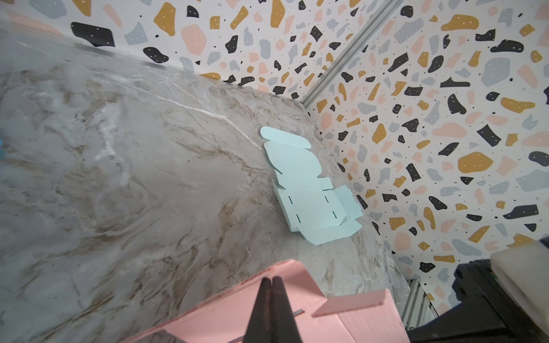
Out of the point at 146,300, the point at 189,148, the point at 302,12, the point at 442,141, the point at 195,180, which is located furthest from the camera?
the point at 442,141

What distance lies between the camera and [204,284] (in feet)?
0.874

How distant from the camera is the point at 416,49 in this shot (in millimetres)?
584

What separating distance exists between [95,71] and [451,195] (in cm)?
88.7

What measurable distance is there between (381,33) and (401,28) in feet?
0.178

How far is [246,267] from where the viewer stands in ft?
1.028

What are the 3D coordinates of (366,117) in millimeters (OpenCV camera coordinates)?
(343, -212, 695)

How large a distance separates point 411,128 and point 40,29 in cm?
87.0

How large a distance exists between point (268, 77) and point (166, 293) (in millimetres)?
601

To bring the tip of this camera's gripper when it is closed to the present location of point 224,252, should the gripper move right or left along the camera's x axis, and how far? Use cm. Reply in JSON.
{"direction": "left", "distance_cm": 7.2}

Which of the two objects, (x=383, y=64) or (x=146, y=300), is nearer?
(x=146, y=300)

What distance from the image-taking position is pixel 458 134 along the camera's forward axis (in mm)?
547

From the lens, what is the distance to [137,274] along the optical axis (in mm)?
230

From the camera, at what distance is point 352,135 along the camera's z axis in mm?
730

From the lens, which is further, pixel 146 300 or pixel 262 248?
pixel 262 248

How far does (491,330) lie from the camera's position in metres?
0.134

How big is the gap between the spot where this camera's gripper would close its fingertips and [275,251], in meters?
0.278

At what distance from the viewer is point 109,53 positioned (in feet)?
1.177

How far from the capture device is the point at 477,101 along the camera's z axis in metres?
0.517

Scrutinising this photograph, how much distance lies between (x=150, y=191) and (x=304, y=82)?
65.6 centimetres

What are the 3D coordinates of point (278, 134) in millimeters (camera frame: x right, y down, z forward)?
(20, -122, 547)

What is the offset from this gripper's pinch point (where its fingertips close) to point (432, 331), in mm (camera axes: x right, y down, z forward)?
(124, 57, 52)

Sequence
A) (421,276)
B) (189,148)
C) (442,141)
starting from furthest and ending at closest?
(421,276)
(442,141)
(189,148)

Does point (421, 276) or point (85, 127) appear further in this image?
point (421, 276)

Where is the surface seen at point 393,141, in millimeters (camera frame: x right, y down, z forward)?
(413, -123, 648)

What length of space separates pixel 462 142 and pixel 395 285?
42.5 centimetres

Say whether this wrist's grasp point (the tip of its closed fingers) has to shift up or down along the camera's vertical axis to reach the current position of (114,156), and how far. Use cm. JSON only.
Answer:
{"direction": "up", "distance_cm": 8.3}
